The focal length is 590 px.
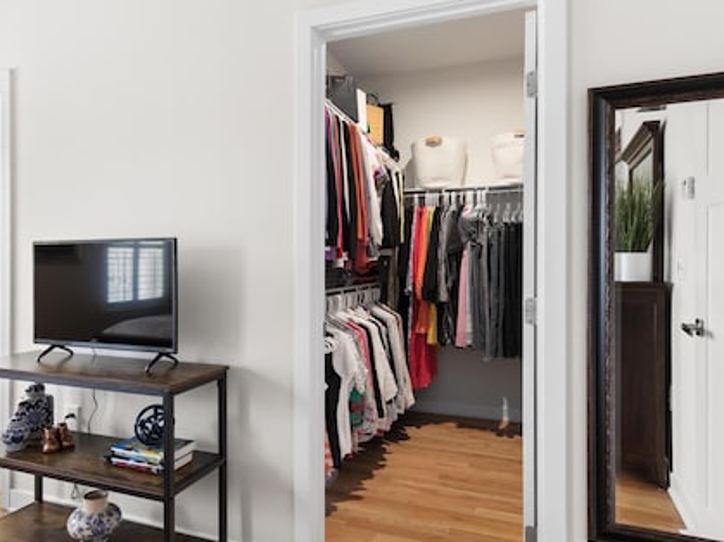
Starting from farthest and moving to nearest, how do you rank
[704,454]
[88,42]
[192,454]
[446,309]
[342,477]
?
1. [446,309]
2. [342,477]
3. [88,42]
4. [192,454]
5. [704,454]

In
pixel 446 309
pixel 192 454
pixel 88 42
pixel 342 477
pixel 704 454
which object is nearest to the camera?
pixel 704 454

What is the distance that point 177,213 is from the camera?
2.34m

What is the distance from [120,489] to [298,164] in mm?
1282

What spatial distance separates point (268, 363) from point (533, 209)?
42.4 inches

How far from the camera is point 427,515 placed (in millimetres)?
2828

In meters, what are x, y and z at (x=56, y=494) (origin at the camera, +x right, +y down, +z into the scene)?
(-1.40, 1.03, 2.56)

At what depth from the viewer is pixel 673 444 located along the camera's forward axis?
5.96ft

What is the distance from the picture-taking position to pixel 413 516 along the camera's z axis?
2.81m

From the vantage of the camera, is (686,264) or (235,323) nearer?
(686,264)

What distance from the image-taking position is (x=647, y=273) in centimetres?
183

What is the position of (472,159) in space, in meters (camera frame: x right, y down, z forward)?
(0.82, -0.84, 4.59)

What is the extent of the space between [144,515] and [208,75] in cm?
185

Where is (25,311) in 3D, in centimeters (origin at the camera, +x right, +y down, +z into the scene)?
(-159, 19, 263)

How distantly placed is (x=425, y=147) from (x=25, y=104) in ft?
8.81

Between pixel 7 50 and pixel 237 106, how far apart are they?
135 centimetres

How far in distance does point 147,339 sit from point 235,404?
1.39 ft

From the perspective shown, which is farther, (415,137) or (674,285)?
(415,137)

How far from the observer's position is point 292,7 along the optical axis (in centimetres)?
218

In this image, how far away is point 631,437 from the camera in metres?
1.83

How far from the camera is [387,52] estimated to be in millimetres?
4268

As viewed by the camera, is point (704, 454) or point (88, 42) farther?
point (88, 42)

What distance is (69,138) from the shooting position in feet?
8.34
